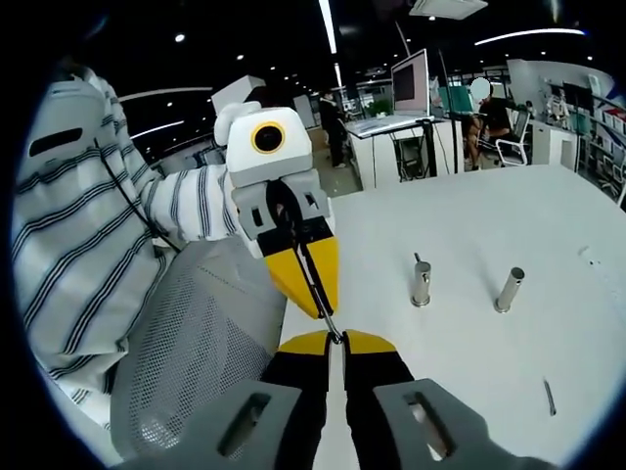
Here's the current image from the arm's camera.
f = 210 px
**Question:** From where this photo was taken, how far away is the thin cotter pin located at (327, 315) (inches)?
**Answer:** 4.6 in

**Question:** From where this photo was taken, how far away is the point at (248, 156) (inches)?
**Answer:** 6.0 in

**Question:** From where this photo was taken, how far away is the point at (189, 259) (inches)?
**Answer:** 10.3 in

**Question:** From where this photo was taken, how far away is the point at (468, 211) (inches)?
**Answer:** 14.9 in

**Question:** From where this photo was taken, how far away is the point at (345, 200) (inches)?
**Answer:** 22.7 in

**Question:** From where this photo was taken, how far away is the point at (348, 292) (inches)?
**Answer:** 12.0 in

